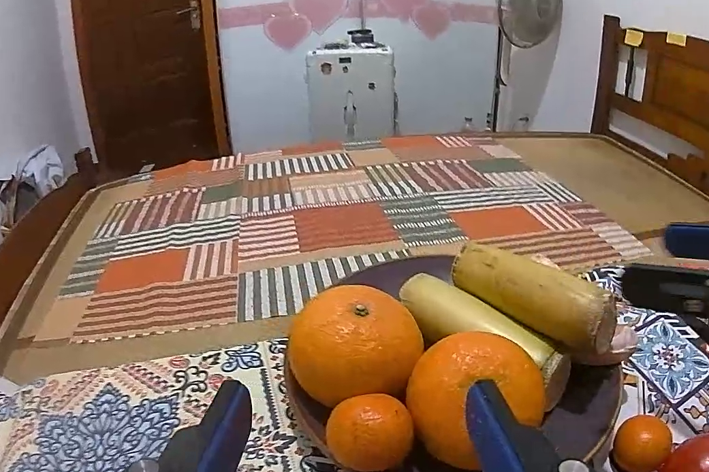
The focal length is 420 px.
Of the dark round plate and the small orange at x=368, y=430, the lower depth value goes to the small orange.
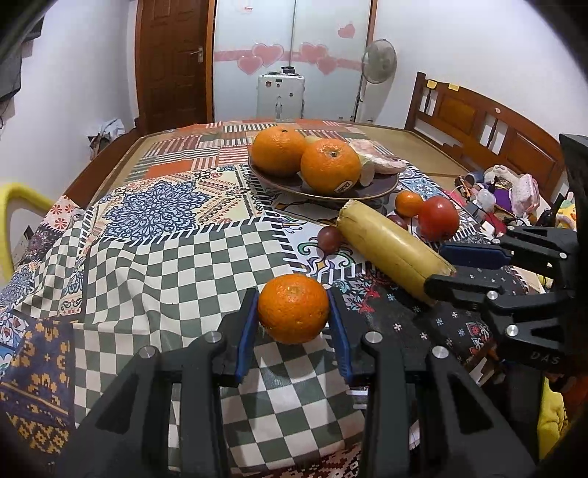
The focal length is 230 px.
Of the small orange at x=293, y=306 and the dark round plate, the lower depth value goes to the small orange.
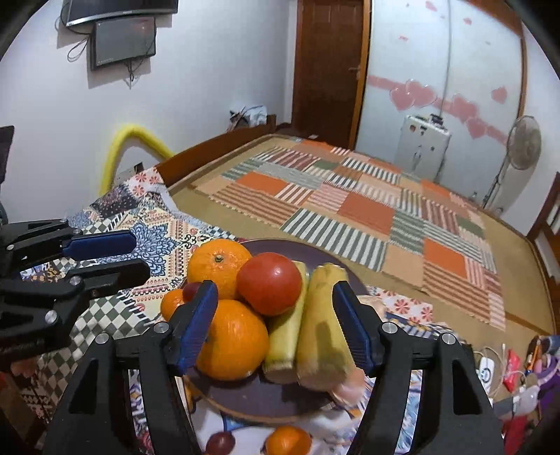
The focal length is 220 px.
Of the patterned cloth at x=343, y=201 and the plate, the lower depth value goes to the plate.
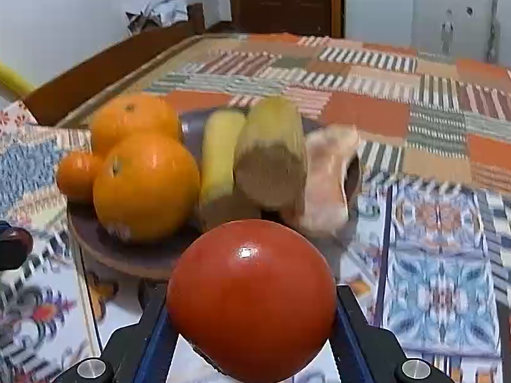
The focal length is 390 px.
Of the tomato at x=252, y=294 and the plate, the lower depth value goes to the tomato.
